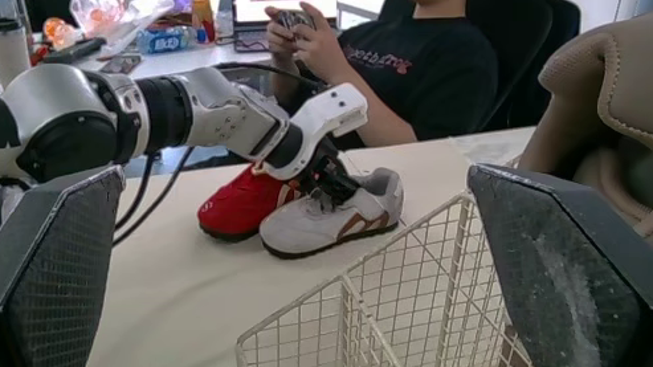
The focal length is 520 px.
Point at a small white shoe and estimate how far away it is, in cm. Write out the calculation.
Location: (303, 228)
Edge pixels: (264, 245), (401, 193)
Apparent span = √((401 − 264)² + (245 − 193)²) = 147 px
True span ≈ 15.5 cm
Depth = focal length × true span ÷ apparent span = 520 × 15.5 ÷ 147 = 54.8 cm
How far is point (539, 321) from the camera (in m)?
0.08
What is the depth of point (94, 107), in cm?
33.9
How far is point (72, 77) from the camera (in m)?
0.35
